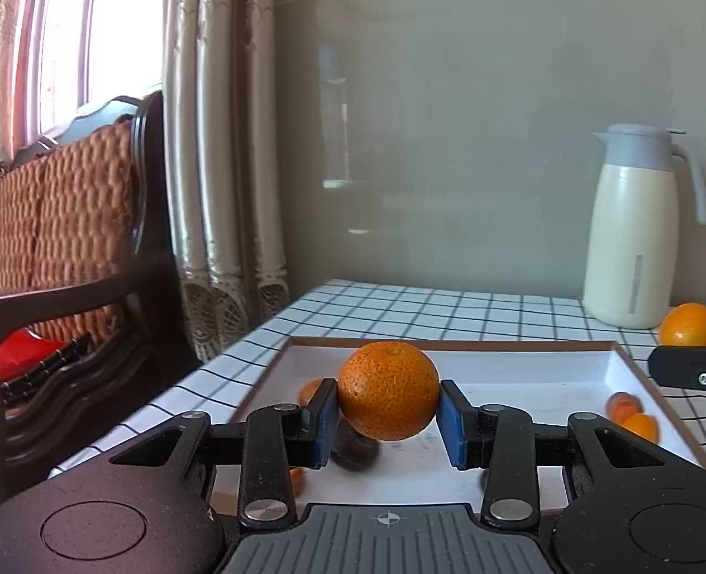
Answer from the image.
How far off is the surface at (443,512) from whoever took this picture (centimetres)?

6.0

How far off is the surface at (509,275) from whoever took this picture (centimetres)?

64.5

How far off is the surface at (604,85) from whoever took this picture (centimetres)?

49.9

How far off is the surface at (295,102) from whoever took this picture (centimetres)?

71.0

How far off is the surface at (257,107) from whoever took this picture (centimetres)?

64.4

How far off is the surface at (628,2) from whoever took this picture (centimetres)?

43.4

